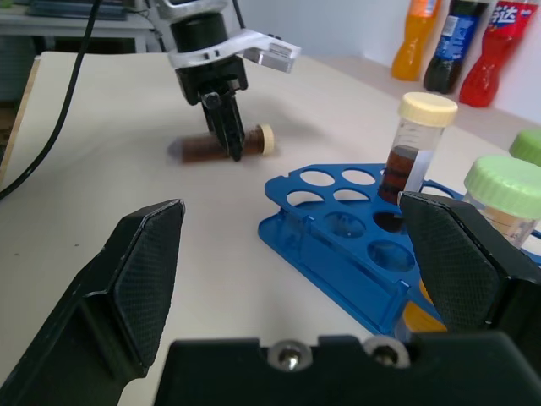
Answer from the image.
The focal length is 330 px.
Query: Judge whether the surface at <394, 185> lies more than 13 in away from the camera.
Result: no
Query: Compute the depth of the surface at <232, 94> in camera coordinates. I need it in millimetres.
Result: 310 mm
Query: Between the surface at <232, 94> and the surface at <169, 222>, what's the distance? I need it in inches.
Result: 9.6 in
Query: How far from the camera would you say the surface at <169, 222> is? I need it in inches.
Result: 3.5 in
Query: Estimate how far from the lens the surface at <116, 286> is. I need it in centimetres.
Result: 6.1 cm
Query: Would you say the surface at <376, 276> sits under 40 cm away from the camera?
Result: yes
